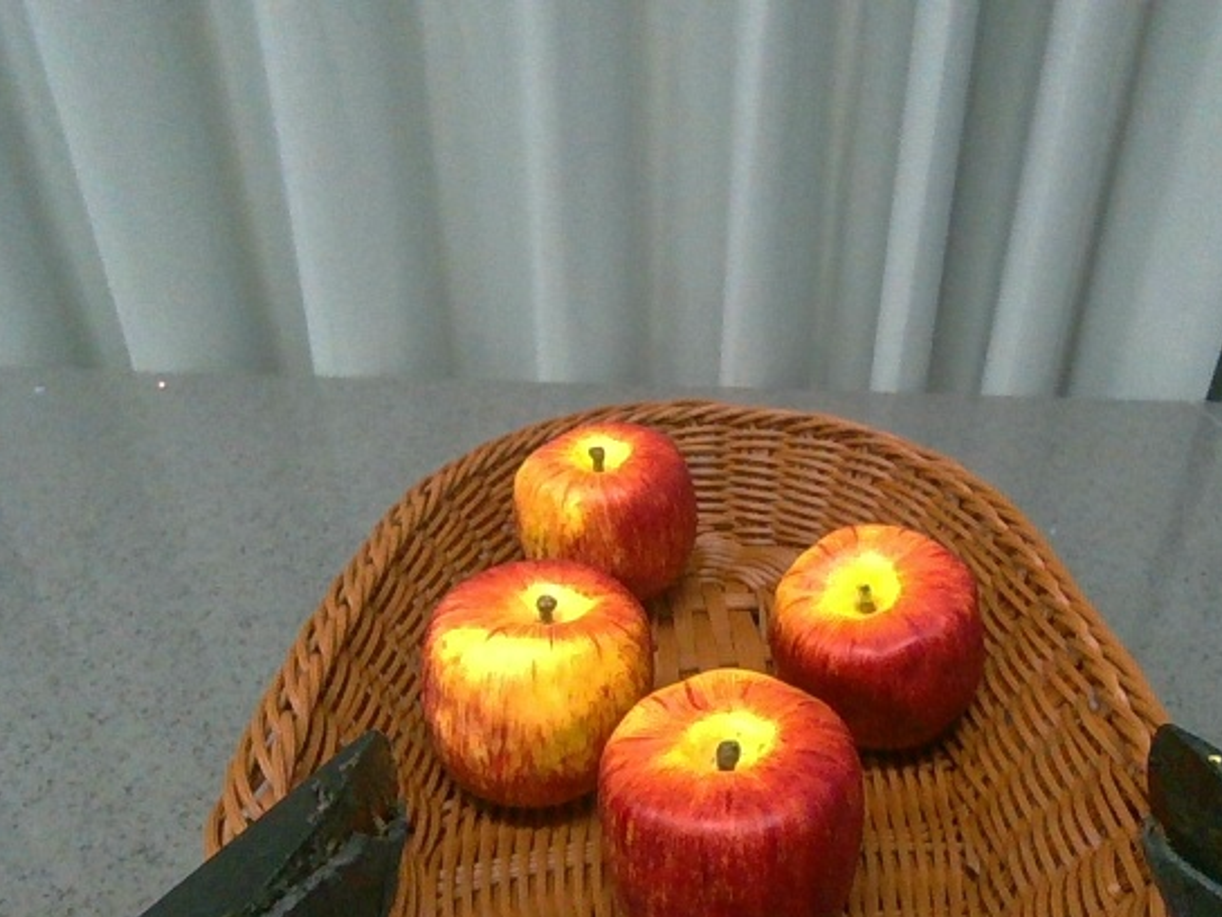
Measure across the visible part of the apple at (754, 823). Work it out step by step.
Real size ≈ 6.2 cm
Opposite edges: (600, 823), (861, 823)
Size in the image = 861 - 600 = 261 px
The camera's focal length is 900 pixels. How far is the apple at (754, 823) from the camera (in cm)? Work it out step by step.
Depth = focal length * real size / size in the image = 900 * 6.2 / 261 = 21.4 cm
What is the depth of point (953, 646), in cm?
27.1
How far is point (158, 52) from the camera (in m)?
0.568
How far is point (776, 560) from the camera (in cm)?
40.3
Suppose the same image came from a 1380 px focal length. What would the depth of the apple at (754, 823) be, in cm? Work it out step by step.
Depth = focal length * real size / size in the image = 1380 * 6.2 / 261 = 32.8 cm
